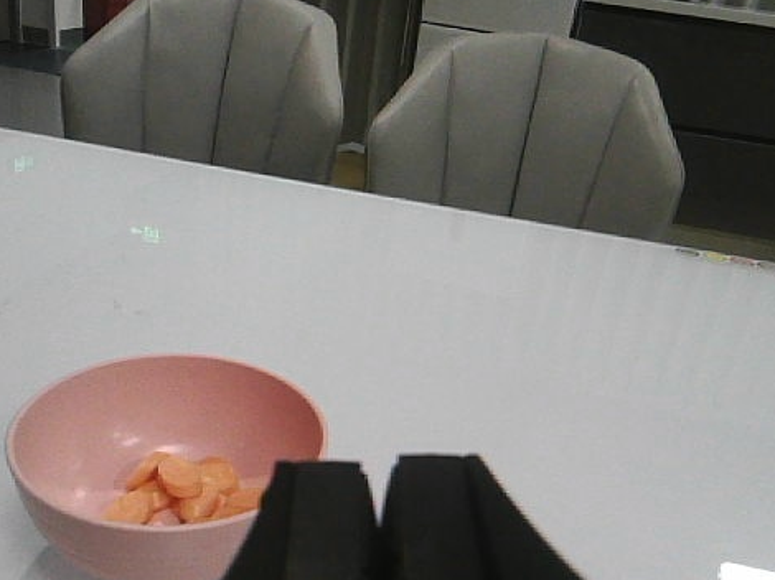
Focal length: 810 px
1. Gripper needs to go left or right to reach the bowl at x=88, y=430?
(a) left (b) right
a
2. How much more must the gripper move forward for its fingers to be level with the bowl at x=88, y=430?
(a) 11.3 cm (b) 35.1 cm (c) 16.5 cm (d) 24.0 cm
d
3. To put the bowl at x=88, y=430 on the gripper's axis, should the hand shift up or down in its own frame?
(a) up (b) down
b
